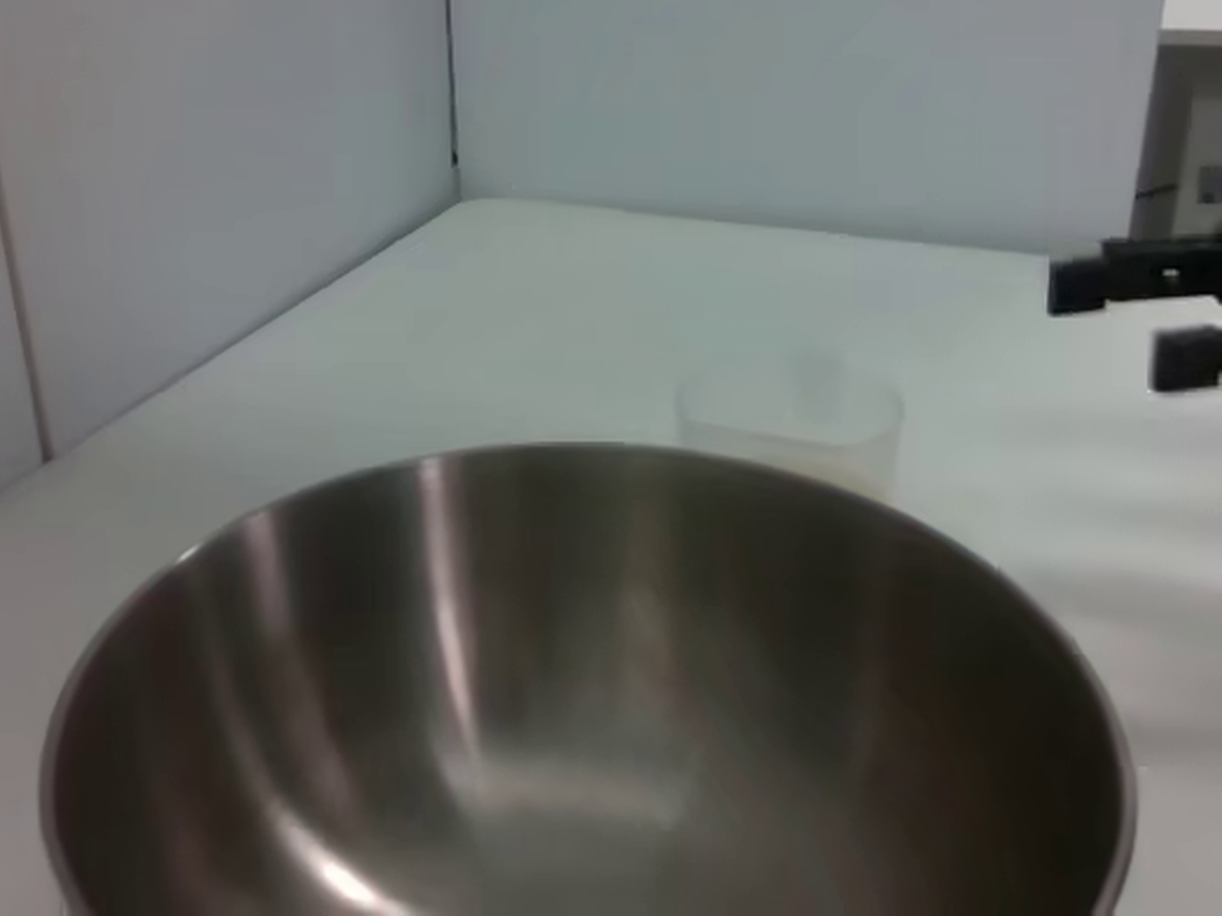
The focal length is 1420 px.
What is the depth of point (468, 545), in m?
0.403
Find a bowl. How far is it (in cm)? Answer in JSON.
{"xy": [545, 676], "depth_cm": 40.4}
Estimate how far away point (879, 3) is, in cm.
75.6
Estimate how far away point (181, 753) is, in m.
0.345
